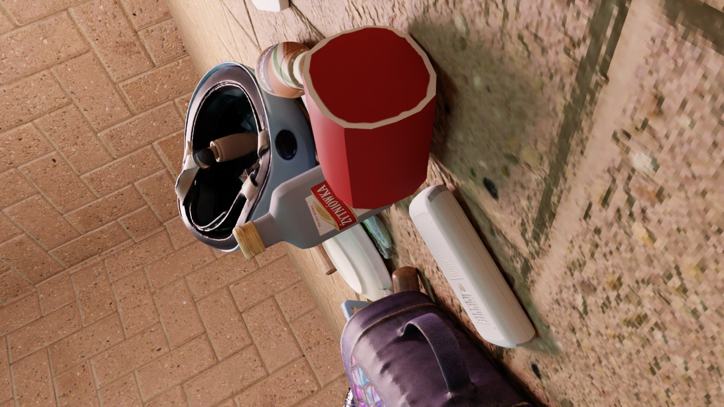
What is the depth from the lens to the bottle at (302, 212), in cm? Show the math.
Opposite edges: (232, 233), (389, 205)
True size across the view ~ 16.1 cm
Size in pixels = sqrt((389 - 232)**2 + (233 - 205)**2) = 159 px
Focal length ~ 520 px
Depth = focal length * true size / size in pixels = 520 * 16.1 / 159 = 52.7 cm
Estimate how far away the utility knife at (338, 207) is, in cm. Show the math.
Opposite edges: (310, 189), (358, 221)
True size across the view ~ 7.6 cm
Size in pixels = sqrt((358 - 310)**2 + (221 - 189)**2) = 58 px
Depth = focal length * true size / size in pixels = 520 * 7.6 / 58 = 68.1 cm
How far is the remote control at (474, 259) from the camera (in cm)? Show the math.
Opposite edges: (422, 190), (516, 347)
True size across the view ~ 14.3 cm
Size in pixels = sqrt((516 - 422)**2 + (347 - 190)**2) = 183 px
Depth = focal length * true size / size in pixels = 520 * 14.3 / 183 = 40.6 cm
